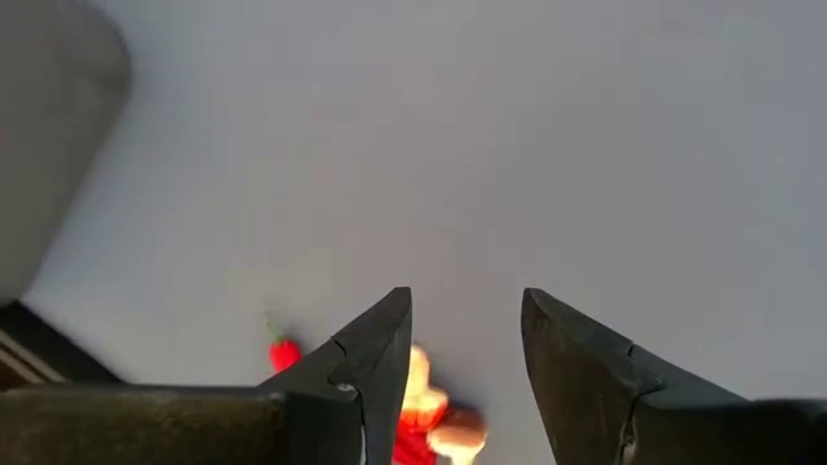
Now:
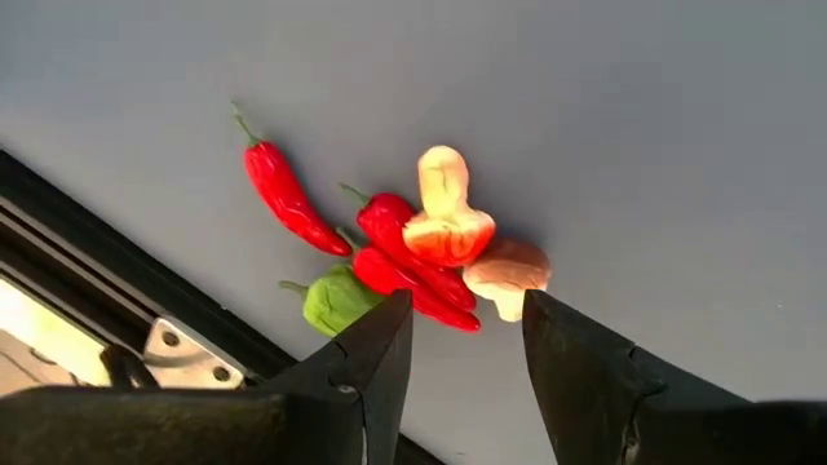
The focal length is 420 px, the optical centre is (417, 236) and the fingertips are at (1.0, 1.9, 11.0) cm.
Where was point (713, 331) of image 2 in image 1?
out of view
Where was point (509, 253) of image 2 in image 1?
[459, 419]
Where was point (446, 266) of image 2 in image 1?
[415, 431]
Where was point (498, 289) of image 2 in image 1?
[453, 447]
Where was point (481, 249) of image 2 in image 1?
[439, 418]
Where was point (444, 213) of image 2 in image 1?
[414, 395]
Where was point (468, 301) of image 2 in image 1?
[431, 458]
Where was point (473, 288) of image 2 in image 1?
[435, 447]
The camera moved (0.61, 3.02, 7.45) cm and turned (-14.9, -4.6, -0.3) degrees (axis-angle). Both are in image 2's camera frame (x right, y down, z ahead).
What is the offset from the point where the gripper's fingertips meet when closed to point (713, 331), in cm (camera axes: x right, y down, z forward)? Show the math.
Same point in image 1: out of view, so can't triangulate
Depth by eye ≈ 16.0 cm
Right of the camera = (x − centre x) × depth / focal length = (713 − 417) × 16.0 / 420 = 11.3 cm
Down from the camera = (y − centre y) × depth / focal length = (331 − 236) × 16.0 / 420 = 3.6 cm
From the fingertips = (right, down, depth) − fingertips = (11.3, 3.6, 16.0) − (1.0, 1.9, 11.0) = (10.3, 1.7, 5.0) cm
Would closing now pinch that exact spot? no
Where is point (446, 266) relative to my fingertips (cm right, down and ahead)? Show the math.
Same point in image 1: (415, 431)
Lens distortion: small
With the camera's turn undone = (415, 431) rotated by (14.9, 4.6, 0.3) degrees = (447, 310)
Shift in y = 310 − 266 = 44 px
Pixels from centre = 310 − 236 = 74 px
Depth = (focal length × move down − pixels from centre × move ahead) / shift = (420 × 3.02 − 74 × 7.45) / 44 = (1268.4 − 551.3) / 44 = 717.1 / 44 = 16.3 cm
Right of the camera = (x − centre x) × depth / focal length = (446 − 417) × 16.3 / 420 = 1.1 cm
Down from the camera = (y − centre y) × depth / focal length = (266 − 236) × 16.3 / 420 = 1.2 cm
From the fingertips = (right, down, depth) − fingertips = (1.1, 1.2, 16.3) − (1.0, 1.9, 11.0) = (0.1, -0.7, 5.3) cm
Would closing now pinch that exact spot? no
